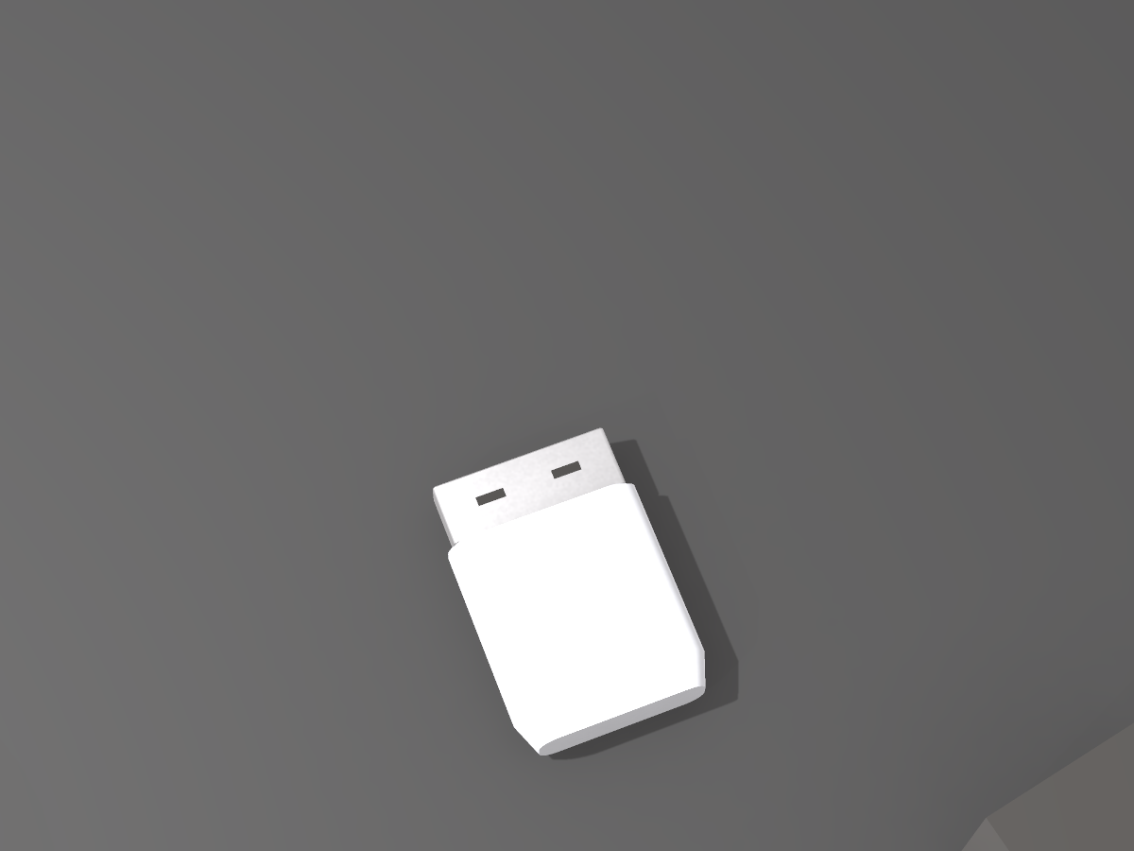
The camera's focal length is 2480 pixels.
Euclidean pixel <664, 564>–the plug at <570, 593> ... 0.017m
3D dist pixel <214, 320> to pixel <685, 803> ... 0.123m
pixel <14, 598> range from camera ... 0.435m
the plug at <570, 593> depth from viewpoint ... 0.425m
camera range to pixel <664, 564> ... 0.429m
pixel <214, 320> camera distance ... 0.455m
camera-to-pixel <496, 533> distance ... 0.429m
